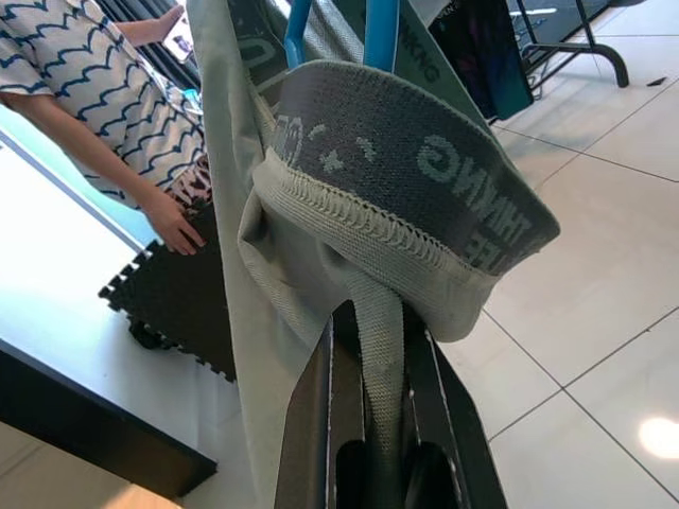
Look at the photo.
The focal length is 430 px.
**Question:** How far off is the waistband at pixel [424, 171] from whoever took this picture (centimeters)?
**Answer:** 7.7

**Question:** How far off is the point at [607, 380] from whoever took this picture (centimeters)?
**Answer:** 90.2

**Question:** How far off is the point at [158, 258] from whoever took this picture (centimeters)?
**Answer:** 99.8

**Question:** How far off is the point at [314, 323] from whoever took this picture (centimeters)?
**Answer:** 11.7

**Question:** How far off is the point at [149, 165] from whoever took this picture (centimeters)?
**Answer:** 97.7

